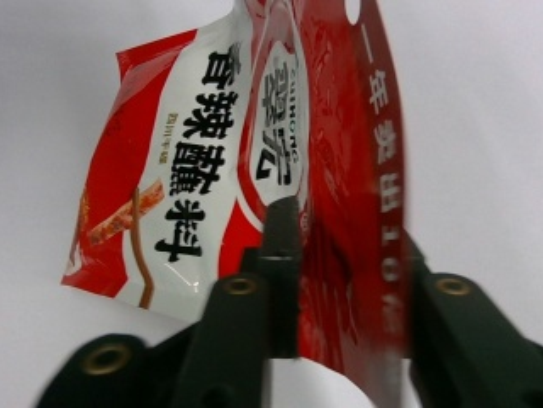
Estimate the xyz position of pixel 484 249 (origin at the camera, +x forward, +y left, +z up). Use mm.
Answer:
(216, -130, -27)

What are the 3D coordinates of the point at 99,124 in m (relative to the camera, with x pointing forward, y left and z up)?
(0.243, 0.110, 0.051)

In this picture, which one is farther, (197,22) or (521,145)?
(197,22)

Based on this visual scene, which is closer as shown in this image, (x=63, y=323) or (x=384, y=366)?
(x=384, y=366)

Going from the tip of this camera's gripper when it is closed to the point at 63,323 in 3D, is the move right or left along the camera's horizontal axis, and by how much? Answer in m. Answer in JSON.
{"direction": "left", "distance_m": 0.131}

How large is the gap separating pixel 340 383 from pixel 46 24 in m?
0.302

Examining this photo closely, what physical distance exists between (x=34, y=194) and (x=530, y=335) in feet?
1.001

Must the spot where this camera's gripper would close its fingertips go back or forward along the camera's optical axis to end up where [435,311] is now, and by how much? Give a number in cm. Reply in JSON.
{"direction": "back", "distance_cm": 5.0}

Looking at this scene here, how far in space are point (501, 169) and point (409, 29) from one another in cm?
11.8

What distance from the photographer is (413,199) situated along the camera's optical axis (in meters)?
0.226

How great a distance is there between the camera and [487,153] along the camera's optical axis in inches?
9.14

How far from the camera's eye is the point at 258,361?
0.053 meters

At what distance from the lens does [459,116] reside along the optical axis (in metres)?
0.240

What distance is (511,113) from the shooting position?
0.240m

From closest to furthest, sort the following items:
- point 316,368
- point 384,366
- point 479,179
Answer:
point 384,366, point 316,368, point 479,179

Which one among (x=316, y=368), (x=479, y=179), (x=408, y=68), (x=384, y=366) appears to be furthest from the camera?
(x=408, y=68)

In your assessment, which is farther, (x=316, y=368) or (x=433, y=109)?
(x=433, y=109)

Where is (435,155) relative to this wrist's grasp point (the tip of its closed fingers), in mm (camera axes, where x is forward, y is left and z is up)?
(121, -91, 38)

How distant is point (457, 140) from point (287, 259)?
20.7cm

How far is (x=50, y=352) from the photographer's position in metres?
0.208

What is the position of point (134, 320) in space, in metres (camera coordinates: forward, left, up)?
(0.211, 0.076, -0.065)

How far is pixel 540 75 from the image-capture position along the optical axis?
247 mm

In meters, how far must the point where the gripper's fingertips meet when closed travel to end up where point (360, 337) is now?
0.039

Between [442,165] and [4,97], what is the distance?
28.8 centimetres

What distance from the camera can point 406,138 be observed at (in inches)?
9.57

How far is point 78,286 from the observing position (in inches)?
8.15

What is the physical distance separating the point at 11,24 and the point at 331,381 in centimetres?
31.4
